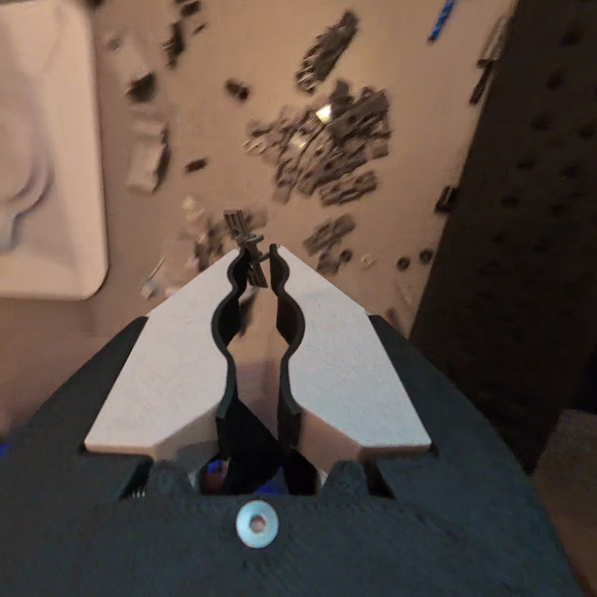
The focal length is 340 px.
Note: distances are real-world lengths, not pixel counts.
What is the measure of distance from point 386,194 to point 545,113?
91 millimetres

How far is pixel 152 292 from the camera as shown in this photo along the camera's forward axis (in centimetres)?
25.3

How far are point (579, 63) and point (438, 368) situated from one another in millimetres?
188

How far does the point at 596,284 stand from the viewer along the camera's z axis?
22.2 centimetres

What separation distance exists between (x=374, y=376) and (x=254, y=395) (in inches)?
8.66

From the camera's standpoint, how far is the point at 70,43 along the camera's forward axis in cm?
23.3

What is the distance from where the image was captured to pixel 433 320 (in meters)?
0.241

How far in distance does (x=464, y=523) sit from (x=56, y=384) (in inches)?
14.04

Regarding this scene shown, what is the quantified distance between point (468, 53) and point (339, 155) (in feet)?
0.312

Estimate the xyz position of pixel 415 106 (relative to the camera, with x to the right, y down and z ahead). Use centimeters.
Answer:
(7.4, -12.6, 22.8)

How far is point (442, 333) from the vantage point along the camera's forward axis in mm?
239

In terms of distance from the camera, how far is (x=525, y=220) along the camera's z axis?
21.7 cm

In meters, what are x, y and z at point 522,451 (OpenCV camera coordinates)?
(0.145, 0.100, 0.250)

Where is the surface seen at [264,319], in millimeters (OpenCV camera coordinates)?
(-28, 15, 269)

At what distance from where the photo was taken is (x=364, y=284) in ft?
0.839

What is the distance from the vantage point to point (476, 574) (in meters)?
0.049

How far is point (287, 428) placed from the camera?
76mm

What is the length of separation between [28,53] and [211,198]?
0.184 metres
